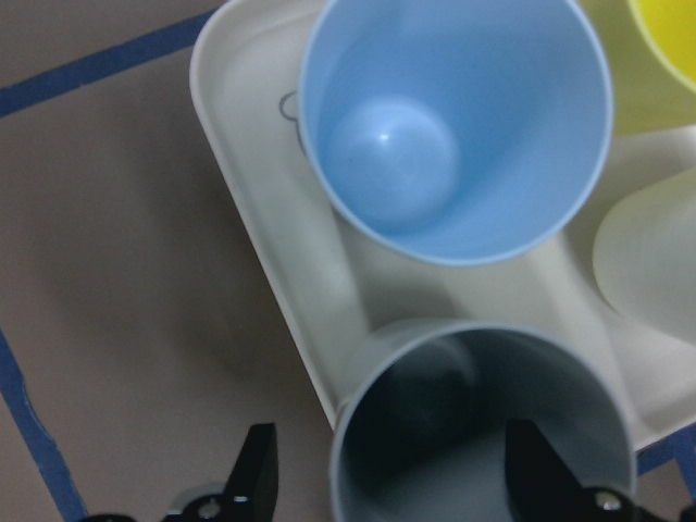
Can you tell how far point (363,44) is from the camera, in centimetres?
14.5 cm, roughly.
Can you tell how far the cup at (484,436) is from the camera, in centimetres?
18.7 cm, roughly.
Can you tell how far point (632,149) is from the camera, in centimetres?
21.2 cm, roughly.
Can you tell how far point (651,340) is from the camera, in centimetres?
21.3 cm, roughly.
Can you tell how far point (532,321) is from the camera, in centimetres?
20.7 cm, roughly.
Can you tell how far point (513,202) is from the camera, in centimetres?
14.3 cm, roughly.
